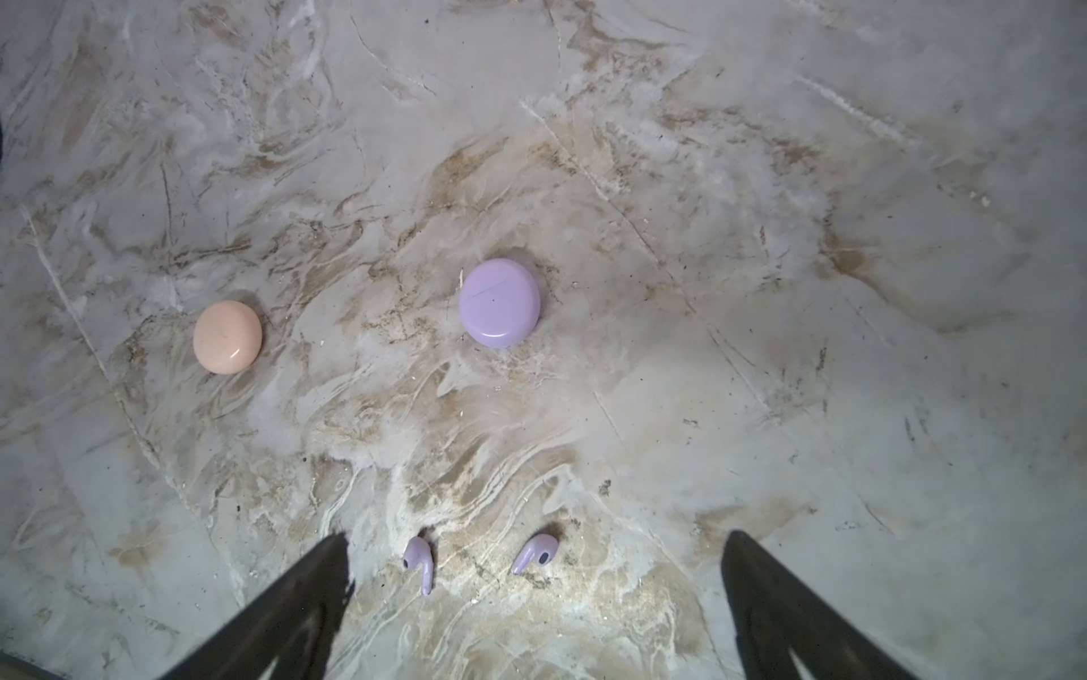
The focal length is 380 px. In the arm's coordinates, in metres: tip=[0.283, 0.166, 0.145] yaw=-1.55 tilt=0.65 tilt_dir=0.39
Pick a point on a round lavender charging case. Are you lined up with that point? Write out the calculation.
Round lavender charging case: pixel (500, 302)
Where the gripper would land if lowered vertically: (591, 460)
Gap right in the image ≈ -0.048 m
Gap up in the image ≈ 0.084 m
Image right, in the arm's axes = (cos(yaw), sin(yaw)) = (cos(-1.55), sin(-1.55)) = (0.021, -1.000)
Image up, in the arm's axes = (-sin(yaw), cos(yaw)) = (1.000, 0.021)
Move = gap right × image right + gap up × image up = -0.048 × (0.021, -1.000) + 0.084 × (1.000, 0.021) = (0.083, 0.050) m
Target = tip + move = (0.283, 0.166) + (0.083, 0.050) = (0.366, 0.216) m
Length of the move = √(0.083² + 0.050²) = 0.097 m
Lined up (within 0.02 m)? 0.097 ≥ 0.02, so no
